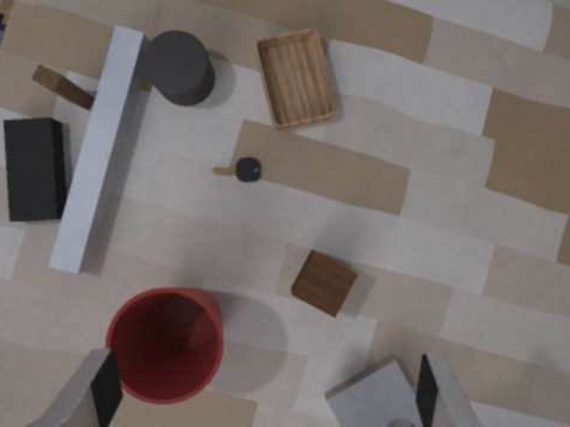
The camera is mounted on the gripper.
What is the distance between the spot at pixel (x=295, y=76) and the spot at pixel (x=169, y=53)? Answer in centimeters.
10.3 centimeters
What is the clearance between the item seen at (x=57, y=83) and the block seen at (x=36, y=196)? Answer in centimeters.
1.8 centimeters
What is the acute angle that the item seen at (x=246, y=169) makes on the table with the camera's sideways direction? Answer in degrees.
1 deg
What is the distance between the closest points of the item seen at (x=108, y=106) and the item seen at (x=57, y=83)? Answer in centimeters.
1.0 centimeters
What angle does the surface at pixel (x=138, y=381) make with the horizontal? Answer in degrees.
82 deg
